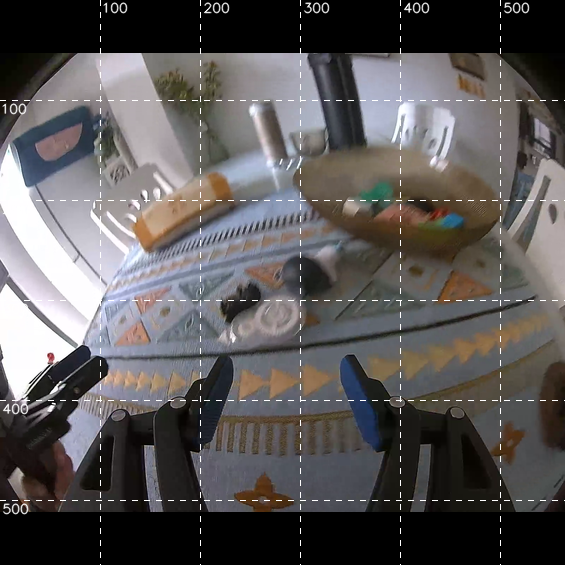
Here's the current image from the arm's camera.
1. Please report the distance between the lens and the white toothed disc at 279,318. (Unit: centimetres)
approx. 18.6 centimeters
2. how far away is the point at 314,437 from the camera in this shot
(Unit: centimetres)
approx. 13.1 centimeters
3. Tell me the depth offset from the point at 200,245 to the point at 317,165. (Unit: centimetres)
approx. -5.5 centimeters
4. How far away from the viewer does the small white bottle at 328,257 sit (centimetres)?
approx. 20.1 centimeters
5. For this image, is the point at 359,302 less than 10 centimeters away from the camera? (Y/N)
N
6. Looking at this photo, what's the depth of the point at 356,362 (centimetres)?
approx. 10.1 centimeters
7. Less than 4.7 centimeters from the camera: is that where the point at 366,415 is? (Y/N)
N
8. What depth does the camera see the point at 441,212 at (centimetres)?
approx. 21.4 centimeters
